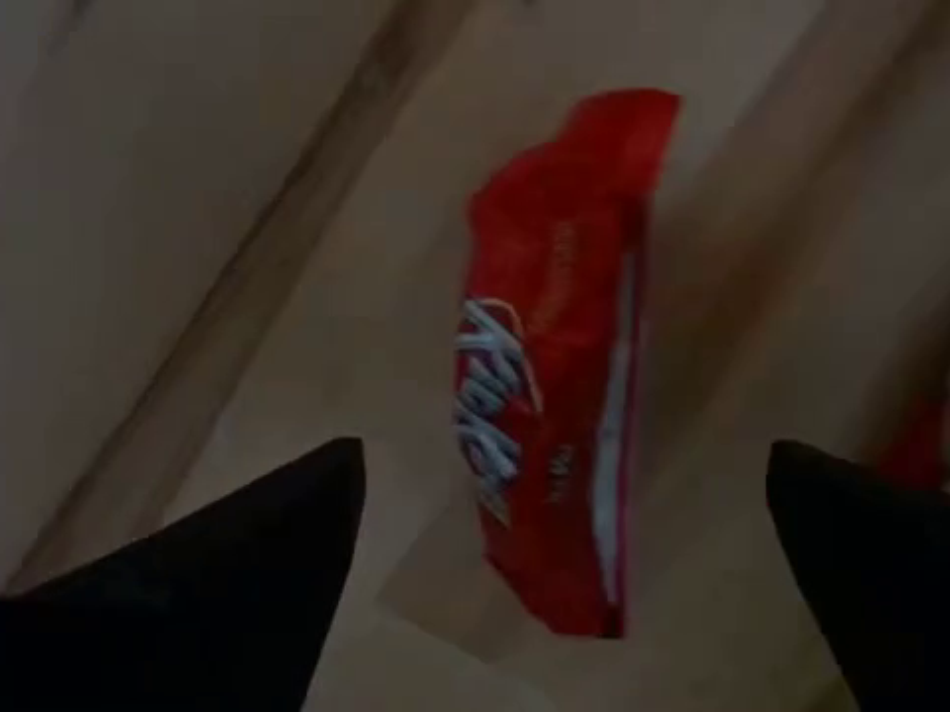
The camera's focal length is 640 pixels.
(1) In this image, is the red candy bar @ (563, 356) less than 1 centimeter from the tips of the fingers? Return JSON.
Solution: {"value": false}
